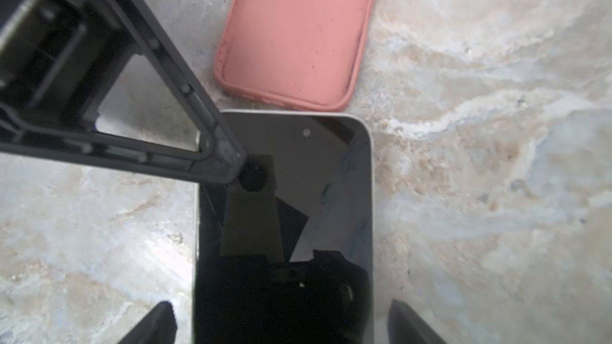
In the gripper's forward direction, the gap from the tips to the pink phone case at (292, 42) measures 0.098 metres.
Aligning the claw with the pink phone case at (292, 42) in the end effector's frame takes 0.008 metres right and 0.076 metres up.
